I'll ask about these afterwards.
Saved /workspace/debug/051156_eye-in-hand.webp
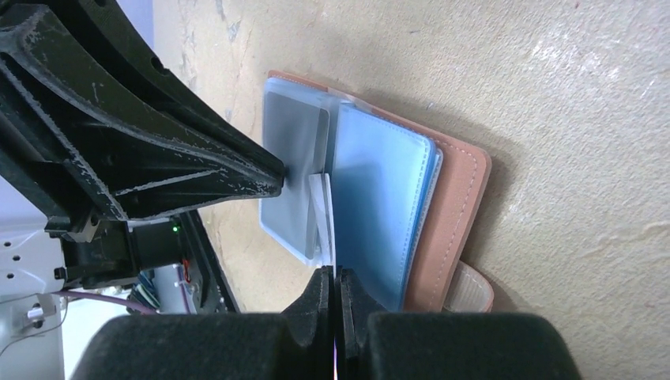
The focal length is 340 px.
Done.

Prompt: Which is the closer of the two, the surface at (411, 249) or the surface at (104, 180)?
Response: That would be the surface at (411, 249).

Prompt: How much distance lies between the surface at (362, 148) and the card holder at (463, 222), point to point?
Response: About 2.0 inches, straight-line.

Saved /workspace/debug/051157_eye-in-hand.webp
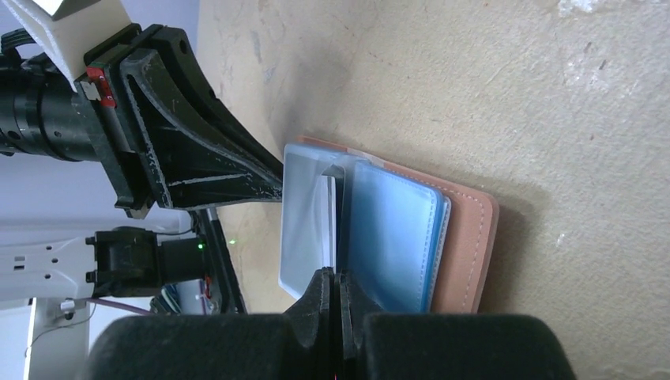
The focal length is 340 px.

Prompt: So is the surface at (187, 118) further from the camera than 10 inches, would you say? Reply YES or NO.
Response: NO

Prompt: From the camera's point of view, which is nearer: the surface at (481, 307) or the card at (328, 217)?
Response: Closer: the surface at (481, 307)

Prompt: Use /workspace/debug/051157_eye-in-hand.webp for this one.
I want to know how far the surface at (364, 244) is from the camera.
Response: 5.8 inches or so.

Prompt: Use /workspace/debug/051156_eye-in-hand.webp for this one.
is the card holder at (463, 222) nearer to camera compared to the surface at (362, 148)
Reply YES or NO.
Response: YES

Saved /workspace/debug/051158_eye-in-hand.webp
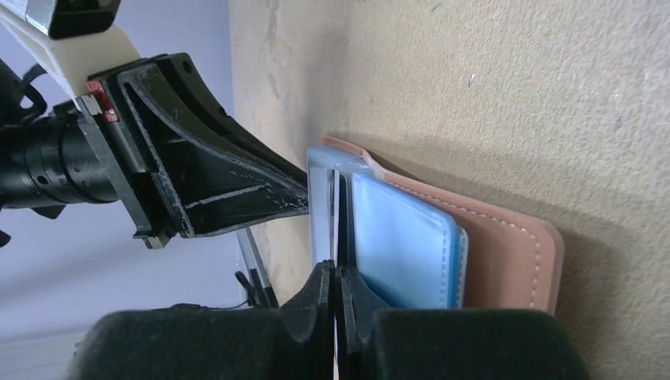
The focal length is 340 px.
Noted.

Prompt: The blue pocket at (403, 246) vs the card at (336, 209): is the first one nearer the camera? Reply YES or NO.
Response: YES

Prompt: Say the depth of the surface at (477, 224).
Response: Roughly 3.6 inches.

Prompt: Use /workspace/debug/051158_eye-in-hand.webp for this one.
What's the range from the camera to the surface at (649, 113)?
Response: Its depth is about 2.4 inches.

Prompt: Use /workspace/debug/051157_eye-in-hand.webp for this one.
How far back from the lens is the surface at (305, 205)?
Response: 7.8 inches from the camera.

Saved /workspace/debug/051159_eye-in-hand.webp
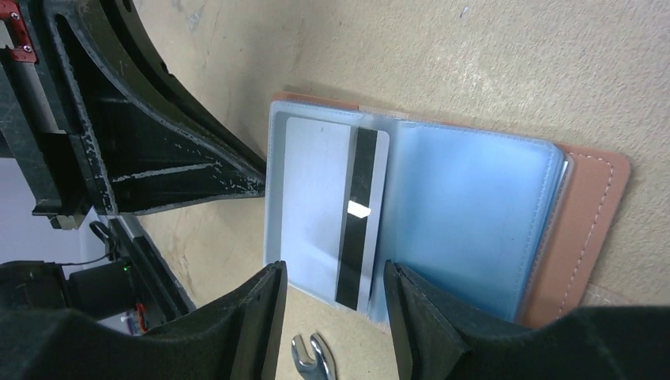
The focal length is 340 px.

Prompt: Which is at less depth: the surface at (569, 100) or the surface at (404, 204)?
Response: Pretty sure it's the surface at (569, 100).

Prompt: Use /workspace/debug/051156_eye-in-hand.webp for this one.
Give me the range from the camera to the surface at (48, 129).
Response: I'd estimate 4.9 inches.

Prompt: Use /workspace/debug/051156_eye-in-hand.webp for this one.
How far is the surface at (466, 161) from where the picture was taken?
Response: Depth: 4.3 inches.

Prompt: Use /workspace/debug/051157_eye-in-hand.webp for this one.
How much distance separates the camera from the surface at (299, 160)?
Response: Looks like 8.0 inches.

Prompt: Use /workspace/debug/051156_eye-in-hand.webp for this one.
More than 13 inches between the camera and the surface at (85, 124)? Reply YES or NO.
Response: NO

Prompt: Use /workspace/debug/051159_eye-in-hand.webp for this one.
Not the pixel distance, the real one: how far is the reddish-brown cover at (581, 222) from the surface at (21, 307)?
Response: The distance is about 17.7 inches.

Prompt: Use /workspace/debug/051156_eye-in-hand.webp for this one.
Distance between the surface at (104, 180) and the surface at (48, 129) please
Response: They're about 1.3 inches apart.

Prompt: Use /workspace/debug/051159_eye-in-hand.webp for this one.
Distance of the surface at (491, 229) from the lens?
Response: 4.5 inches.

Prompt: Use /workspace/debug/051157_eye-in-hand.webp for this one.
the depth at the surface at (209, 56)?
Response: Looks like 18.6 inches.

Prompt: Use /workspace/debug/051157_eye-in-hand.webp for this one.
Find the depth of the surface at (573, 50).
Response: That's 3.6 inches.

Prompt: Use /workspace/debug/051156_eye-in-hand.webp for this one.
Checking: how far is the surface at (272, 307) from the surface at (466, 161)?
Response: Straight line: 9.0 inches.

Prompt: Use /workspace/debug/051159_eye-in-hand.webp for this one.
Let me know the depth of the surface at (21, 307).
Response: Somewhere near 12.8 inches.

